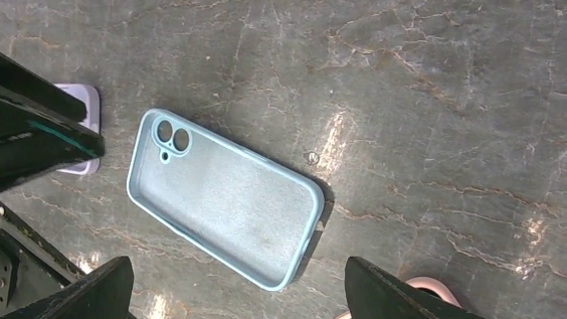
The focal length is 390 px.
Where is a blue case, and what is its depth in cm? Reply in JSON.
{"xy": [237, 204], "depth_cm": 26.4}
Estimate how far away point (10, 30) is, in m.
0.388
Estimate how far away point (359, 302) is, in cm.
13.1
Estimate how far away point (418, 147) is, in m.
0.204
